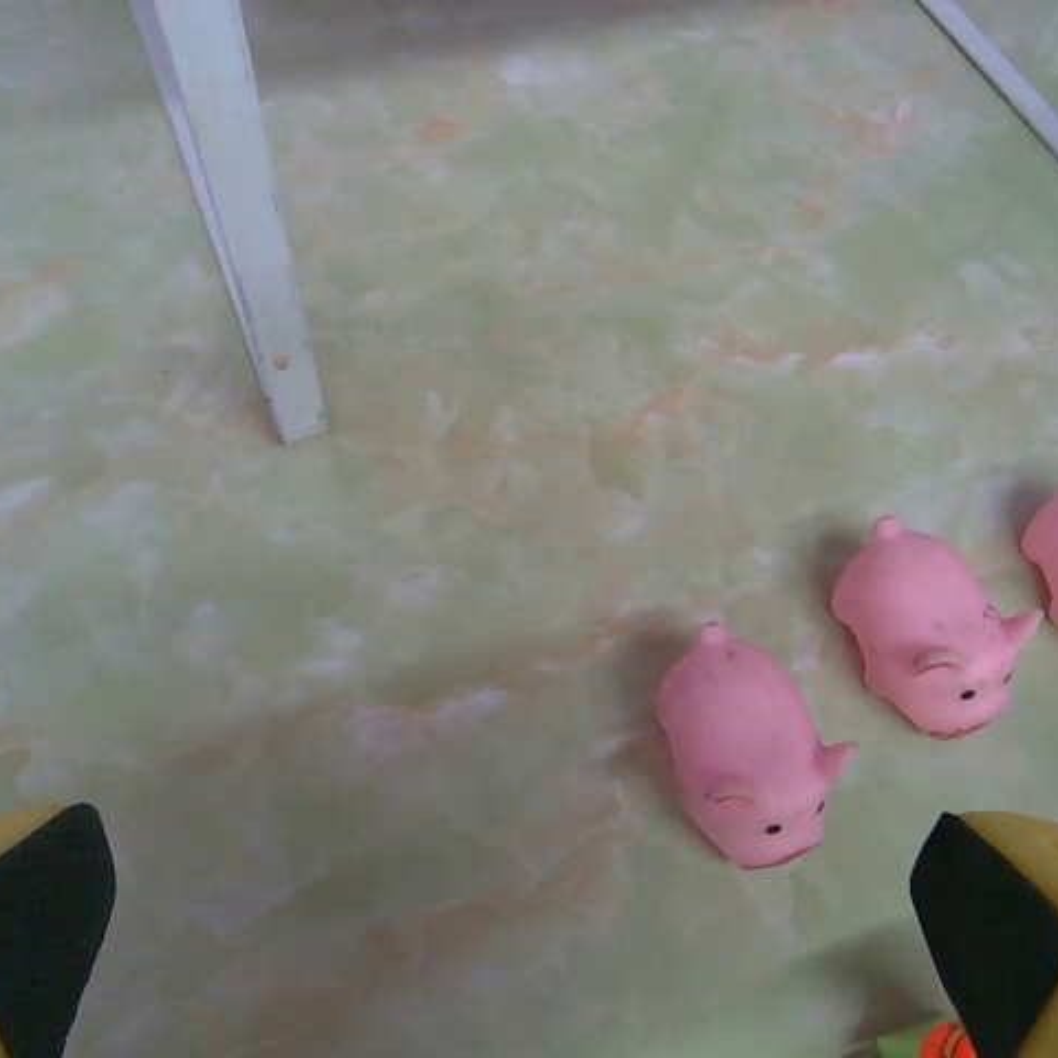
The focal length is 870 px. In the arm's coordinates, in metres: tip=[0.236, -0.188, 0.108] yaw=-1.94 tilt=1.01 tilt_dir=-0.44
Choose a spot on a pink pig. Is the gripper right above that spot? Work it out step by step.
Pink pig: at (754, 765)
Spot straight below the gripper: (468, 891)
Offset right in the image ≈ 0.055 m
Offset up in the image ≈ 0.022 m
Image right, in the arm's axes = (cos(yaw), sin(yaw)) = (cos(-1.94), sin(-1.94)) = (-0.361, -0.933)
Image up, in the arm's axes = (-sin(yaw), cos(yaw)) = (0.933, -0.361)
Move = offset right × image right + offset up × image up = 0.055 × (-0.361, -0.933) + 0.022 × (0.933, -0.361) = (0.001, -0.059) m
Target = tip + move = (0.236, -0.188) + (0.001, -0.059) = (0.237, -0.247) m
Length of the move = √(0.001² + (-0.059)²) = 0.059 m
Lined up (within 0.02 m)? 0.059 ≥ 0.02, so no
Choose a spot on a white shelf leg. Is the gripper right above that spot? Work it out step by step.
White shelf leg: at (195, 38)
Spot straight below the gripper: (468, 891)
Offset right in the image ≈ -0.050 m
Offset up in the image ≈ 0.103 m
Image right, in the arm's axes = (cos(yaw), sin(yaw)) = (cos(-1.94), sin(-1.94)) = (-0.361, -0.933)
Image up, in the arm's axes = (-sin(yaw), cos(yaw)) = (0.933, -0.361)
Move = offset right × image right + offset up × image up = -0.050 × (-0.361, -0.933) + 0.103 × (0.933, -0.361) = (0.114, 0.009) m
Target = tip + move = (0.236, -0.188) + (0.114, 0.009) = (0.350, -0.179) m
Length of the move = √(0.114² + 0.009²) = 0.114 m
Lined up (within 0.02 m)? 0.114 ≥ 0.02, so no
